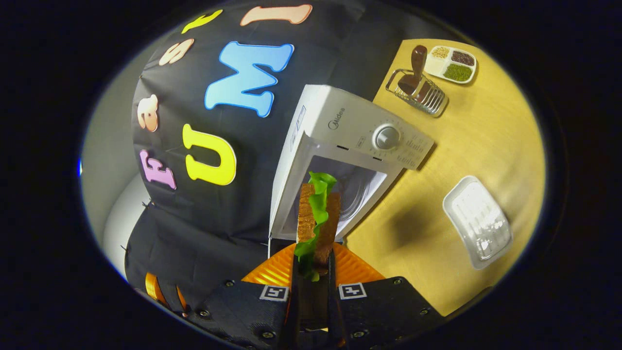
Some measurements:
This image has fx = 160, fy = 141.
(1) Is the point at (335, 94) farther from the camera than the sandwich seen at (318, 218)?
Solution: yes
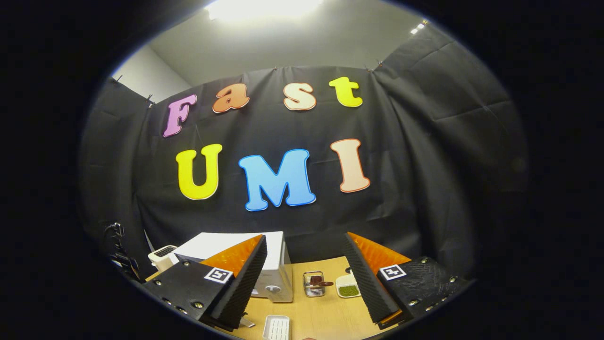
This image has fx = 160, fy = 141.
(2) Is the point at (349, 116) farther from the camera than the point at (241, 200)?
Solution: yes
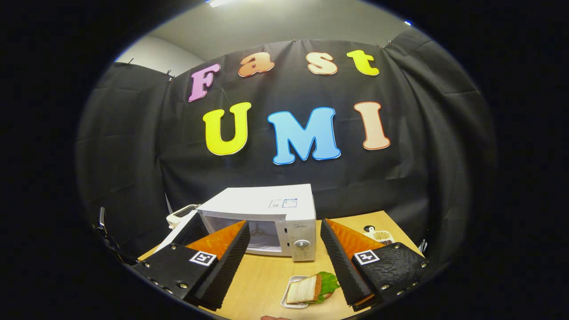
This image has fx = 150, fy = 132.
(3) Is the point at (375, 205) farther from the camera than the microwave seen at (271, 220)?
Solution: yes
